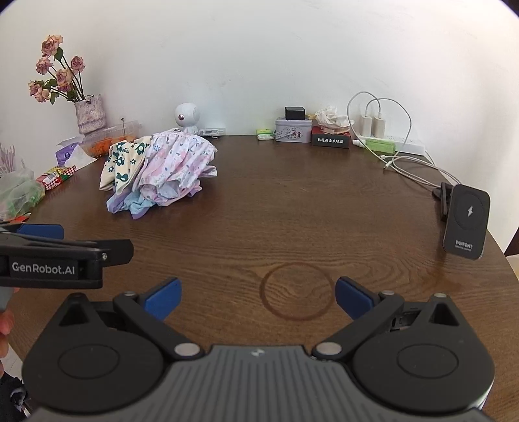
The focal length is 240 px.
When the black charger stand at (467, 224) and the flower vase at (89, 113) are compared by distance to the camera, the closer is the black charger stand.
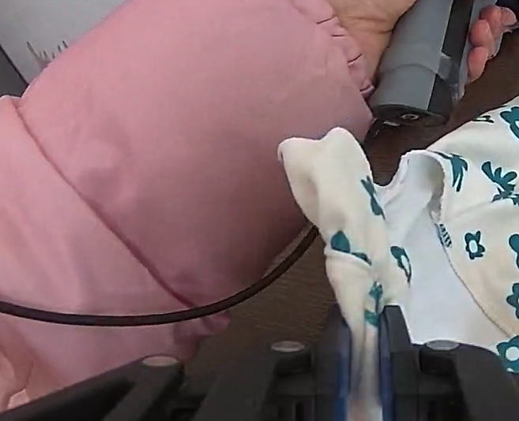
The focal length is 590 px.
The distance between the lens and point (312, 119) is 24.0 cm.
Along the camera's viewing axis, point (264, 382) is 8.5 cm out.
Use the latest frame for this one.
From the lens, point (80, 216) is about 22.0 cm away.
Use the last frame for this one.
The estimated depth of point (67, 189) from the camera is 21.9 cm.
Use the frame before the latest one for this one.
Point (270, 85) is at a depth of 64.8 cm.
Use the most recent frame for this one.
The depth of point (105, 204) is 22.2 cm.
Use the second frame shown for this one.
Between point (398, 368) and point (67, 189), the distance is 16.0 cm.
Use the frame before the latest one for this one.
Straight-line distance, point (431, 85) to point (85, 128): 124.2 cm.
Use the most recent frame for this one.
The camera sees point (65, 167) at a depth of 22.0 cm.
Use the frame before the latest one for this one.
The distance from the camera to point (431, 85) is 50.6 cm.
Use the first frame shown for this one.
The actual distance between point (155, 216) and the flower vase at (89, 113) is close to 75.1 cm.
